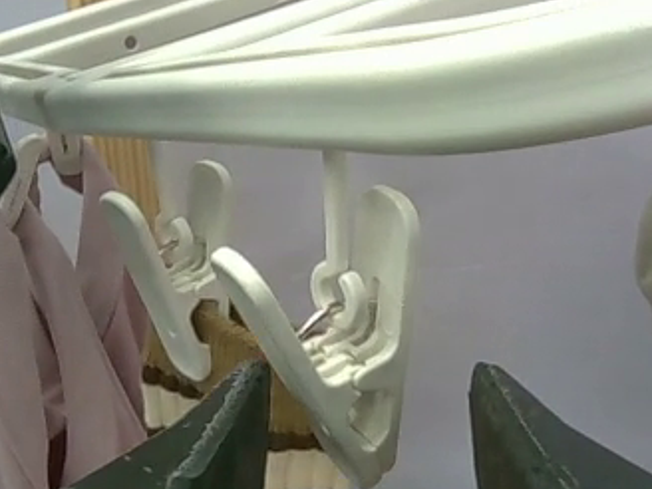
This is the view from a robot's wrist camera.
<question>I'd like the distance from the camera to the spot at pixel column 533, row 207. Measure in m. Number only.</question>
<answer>0.620</answer>
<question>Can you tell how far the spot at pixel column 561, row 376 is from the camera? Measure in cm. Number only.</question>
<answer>67.8</answer>
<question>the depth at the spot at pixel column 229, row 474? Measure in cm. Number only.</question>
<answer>10.6</answer>
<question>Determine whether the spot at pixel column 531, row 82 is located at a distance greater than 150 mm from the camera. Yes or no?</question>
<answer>no</answer>
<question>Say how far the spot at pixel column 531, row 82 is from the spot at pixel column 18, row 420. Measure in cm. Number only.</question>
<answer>32.5</answer>
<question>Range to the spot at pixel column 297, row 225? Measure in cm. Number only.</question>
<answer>60.9</answer>
